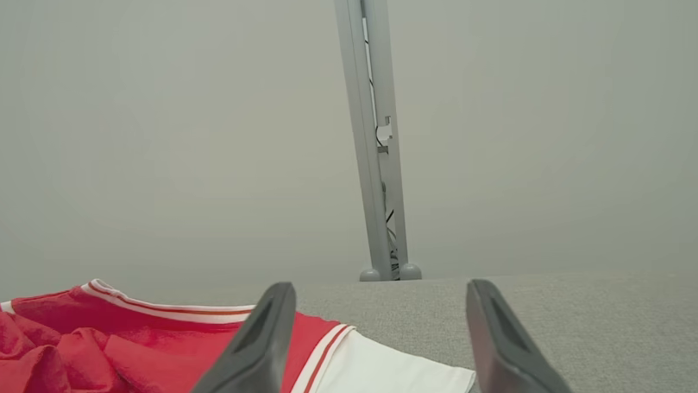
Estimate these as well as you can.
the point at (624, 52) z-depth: 59 cm
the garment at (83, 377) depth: 28 cm
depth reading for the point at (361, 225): 73 cm
